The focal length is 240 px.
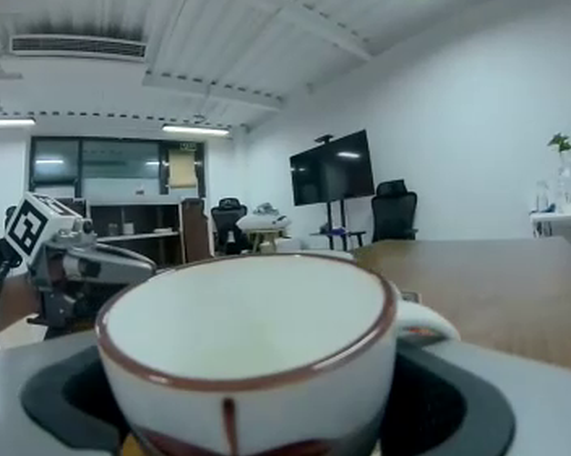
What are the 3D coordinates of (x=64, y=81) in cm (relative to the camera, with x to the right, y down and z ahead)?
(-280.0, -185.0, 206.2)

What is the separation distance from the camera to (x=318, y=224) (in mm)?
3579

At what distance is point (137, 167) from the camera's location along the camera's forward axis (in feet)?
13.558

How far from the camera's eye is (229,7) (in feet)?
5.992

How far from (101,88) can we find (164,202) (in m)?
2.396

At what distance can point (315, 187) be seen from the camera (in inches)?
120.05

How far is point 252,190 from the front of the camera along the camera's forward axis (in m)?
4.985

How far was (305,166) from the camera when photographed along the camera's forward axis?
3136 mm

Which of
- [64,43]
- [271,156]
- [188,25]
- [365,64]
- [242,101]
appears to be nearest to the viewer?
[64,43]

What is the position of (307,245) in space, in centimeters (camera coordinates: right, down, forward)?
(34.1, 27.7, 379.8)

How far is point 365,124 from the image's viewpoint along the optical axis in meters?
2.856

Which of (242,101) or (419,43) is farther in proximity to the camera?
(242,101)

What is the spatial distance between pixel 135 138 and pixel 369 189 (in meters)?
4.345

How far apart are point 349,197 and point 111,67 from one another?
9.760 ft

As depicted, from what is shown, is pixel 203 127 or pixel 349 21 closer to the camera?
pixel 349 21

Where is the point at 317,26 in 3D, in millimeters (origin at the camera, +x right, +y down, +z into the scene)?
(366, -2000, 2006)

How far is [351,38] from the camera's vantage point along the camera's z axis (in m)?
2.320

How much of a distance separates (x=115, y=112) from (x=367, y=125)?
418.4 cm

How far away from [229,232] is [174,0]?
279.9 cm

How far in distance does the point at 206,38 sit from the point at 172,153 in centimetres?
264.0

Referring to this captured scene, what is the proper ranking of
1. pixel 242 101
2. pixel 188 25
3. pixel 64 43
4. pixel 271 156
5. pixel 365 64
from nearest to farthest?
1. pixel 64 43
2. pixel 188 25
3. pixel 365 64
4. pixel 242 101
5. pixel 271 156

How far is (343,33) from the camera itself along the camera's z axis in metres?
2.237

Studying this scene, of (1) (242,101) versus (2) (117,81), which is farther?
(1) (242,101)
